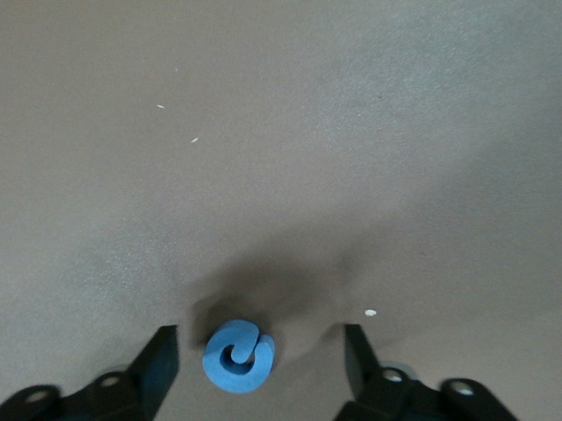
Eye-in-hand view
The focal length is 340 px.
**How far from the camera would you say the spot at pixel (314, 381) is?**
6 inches

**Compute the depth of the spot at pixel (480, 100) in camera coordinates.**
6 inches

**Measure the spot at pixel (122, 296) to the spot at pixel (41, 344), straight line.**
2 inches

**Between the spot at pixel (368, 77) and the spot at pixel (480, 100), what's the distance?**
2 inches

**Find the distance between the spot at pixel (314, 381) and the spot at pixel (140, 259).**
4 inches

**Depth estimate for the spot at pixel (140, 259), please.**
6 inches

